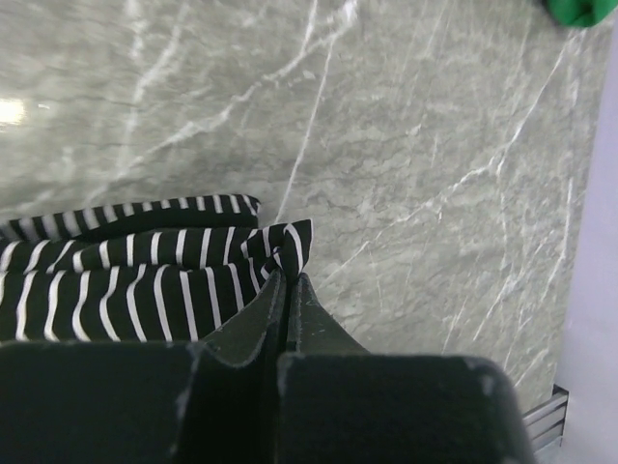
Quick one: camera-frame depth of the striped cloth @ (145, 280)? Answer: I'd say 7.7 in.
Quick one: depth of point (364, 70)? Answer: I'd say 10.8 in.
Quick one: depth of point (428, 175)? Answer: I'd say 12.9 in.
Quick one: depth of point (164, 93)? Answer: I'd say 8.4 in.
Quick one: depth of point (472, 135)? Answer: I'd say 13.6 in.
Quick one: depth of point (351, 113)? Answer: I'd say 10.9 in.
